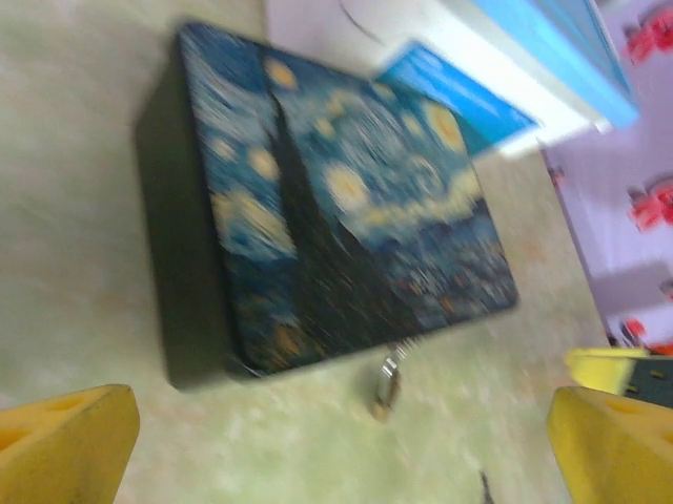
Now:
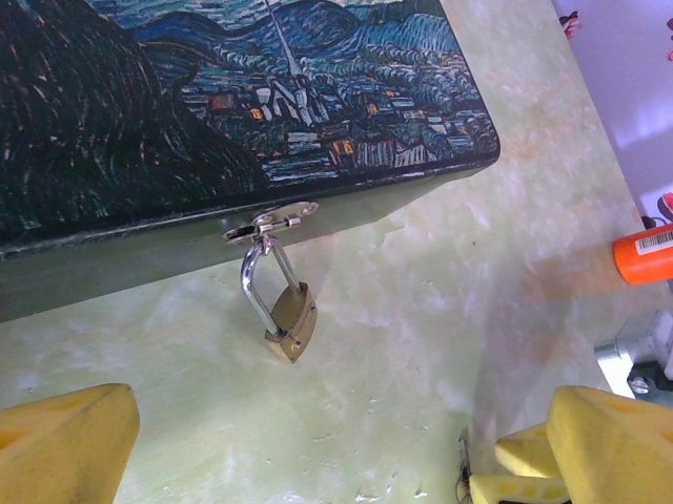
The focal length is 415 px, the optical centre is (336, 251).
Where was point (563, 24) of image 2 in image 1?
[552, 178]
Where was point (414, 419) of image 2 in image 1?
[448, 472]
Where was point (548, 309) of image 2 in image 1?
[535, 404]
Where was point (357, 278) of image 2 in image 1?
[416, 369]
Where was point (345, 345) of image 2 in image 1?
[409, 414]
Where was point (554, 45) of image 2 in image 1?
[545, 195]
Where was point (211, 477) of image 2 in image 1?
[338, 489]
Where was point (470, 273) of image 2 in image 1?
[484, 371]
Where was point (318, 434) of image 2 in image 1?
[393, 472]
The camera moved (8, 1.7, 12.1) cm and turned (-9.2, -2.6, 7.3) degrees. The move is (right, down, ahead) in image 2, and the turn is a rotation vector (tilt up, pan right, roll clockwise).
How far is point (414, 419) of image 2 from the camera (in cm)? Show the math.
In image 1: (448, 472)
Lens distortion: small
Corrected for the turn = (448, 472) rotated by (9.2, 2.6, -7.3) degrees = (482, 379)
Shift in x = 482 − 414 = 68 px
Pixels from centre = 482 − 336 = 146 px
Depth = (focal length × move right − pixels from centre × move ahead) / shift = (415 × 8 − 146 × 12.1) / 68 = (3320 − 1766.6) / 68 = 1553.4 / 68 = 22.8 cm
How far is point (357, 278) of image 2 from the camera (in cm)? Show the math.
In image 1: (416, 369)
Lens distortion: small
Corrected for the turn = (416, 369) rotated by (9.2, 2.6, -7.3) degrees = (443, 289)
Shift in x = 443 − 357 = 86 px
Pixels from centre = 443 − 336 = 107 px
Depth = (focal length × move right − pixels from centre × move ahead) / shift = (415 × 8 − 107 × 12.1) / 86 = (3320 − 1294.7) / 86 = 2025.3 / 86 = 23.6 cm
